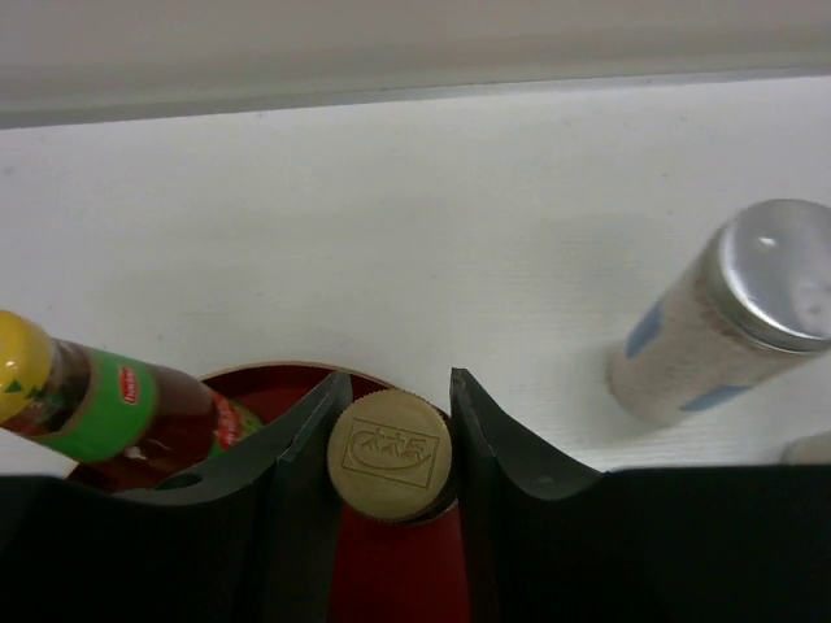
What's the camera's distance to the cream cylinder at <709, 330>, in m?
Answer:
Roughly 0.202m.
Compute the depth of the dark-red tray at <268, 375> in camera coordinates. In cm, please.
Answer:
Roughly 31.5cm.
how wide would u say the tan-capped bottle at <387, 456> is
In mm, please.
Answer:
Roughly 24mm.
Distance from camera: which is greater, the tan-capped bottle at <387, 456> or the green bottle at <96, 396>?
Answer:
The green bottle.
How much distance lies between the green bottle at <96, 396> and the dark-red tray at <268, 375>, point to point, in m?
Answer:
Roughly 0.148m.
